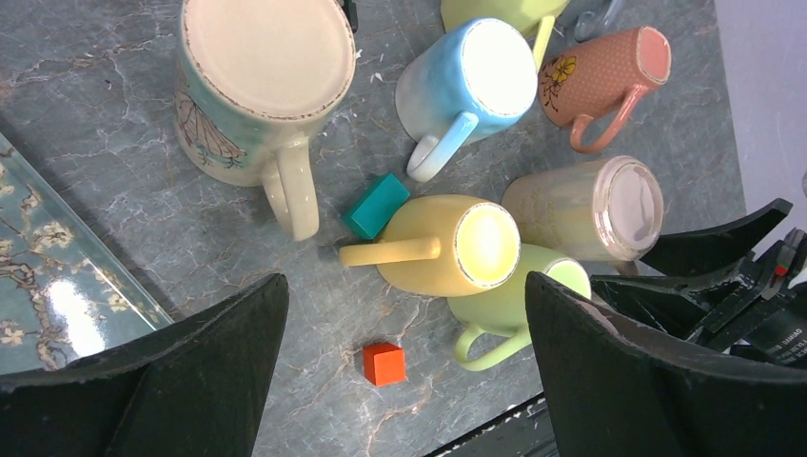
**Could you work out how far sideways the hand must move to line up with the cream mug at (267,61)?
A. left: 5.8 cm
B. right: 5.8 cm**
A

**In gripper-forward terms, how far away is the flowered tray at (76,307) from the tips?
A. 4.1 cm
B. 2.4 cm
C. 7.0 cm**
A

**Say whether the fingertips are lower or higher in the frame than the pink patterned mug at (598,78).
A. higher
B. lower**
B

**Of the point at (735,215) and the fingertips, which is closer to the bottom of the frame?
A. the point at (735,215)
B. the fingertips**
B

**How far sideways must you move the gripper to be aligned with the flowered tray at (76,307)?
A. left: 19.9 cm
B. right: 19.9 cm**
A

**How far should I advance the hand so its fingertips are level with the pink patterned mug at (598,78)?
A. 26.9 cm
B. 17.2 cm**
A

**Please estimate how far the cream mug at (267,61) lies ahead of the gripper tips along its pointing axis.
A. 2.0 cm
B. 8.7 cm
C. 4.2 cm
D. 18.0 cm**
B

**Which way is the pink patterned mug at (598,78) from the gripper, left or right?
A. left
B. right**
B

